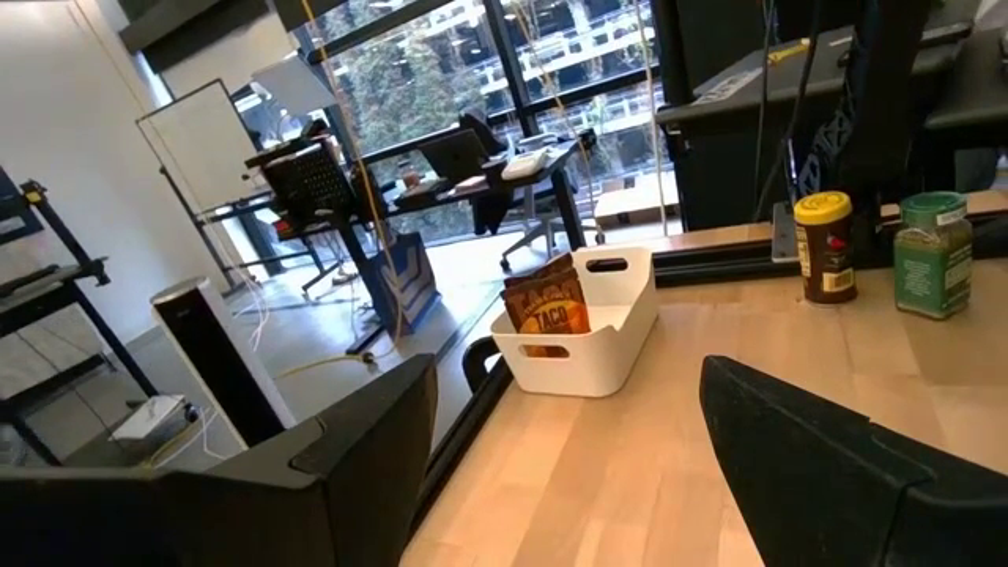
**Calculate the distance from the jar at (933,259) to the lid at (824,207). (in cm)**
About 9.9 centimetres.

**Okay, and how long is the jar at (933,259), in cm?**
About 11.1 centimetres.

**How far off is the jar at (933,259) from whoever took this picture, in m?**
About 0.437 metres.

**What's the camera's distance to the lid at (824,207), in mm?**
About 495 millimetres.

